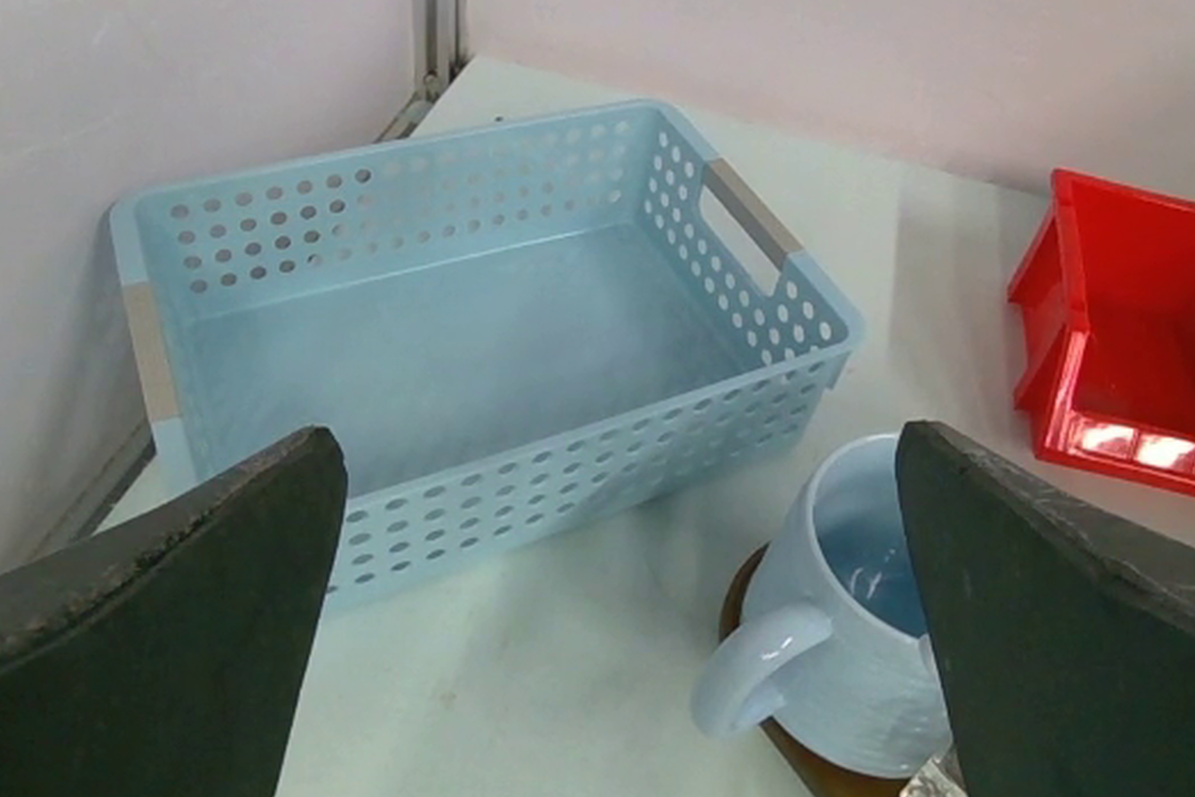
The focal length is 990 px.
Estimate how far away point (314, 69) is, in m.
0.605
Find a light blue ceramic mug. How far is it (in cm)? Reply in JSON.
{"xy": [825, 665], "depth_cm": 33.0}
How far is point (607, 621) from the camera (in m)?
0.423
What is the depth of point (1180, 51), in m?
0.622
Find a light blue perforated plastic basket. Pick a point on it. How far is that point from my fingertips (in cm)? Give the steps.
Where the fingertips would meet: at (616, 451), depth ≈ 14.9 cm
Light blue perforated plastic basket: at (468, 298), depth ≈ 55.2 cm
Ahead = object depth - fingertip depth = 55.2 - 14.9 = 40.3 cm
Right of the fingertips ≈ -8.8 cm
Down from the fingertips ≈ -3.3 cm
Straight-line distance = sqrt(ahead^2 + right^2 + down^2) = sqrt(40.3^2 + (-8.8)^2 + (-3.3)^2) = 41.4 cm
